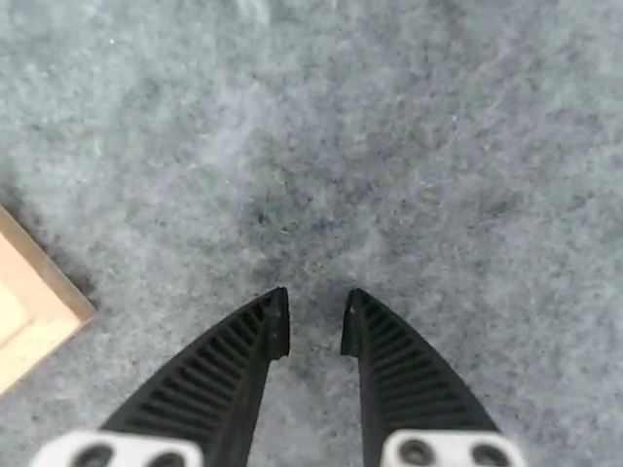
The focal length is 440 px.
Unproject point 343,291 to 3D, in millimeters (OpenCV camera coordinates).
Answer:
(11, 18, 130)

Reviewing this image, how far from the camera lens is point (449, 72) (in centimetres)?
12.1

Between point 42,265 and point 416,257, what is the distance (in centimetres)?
10.8

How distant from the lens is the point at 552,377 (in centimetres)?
13.2

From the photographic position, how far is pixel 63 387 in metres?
0.14

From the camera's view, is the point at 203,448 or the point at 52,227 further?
the point at 52,227

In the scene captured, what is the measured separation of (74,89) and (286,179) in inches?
2.54

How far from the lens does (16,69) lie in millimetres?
124

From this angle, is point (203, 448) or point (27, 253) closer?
point (203, 448)

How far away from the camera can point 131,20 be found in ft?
0.40

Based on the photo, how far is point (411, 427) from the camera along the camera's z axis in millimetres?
80

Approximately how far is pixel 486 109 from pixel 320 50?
0.158 ft

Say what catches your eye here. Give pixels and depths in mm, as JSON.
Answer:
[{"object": "wooden tray", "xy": [45, 309], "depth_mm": 128}]

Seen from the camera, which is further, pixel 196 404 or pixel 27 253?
pixel 27 253

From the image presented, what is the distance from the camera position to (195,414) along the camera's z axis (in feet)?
0.27

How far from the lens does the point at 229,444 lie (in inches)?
3.22

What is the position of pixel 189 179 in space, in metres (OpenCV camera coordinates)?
(-0.034, -0.014, 0.127)

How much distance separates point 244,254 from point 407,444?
0.07m
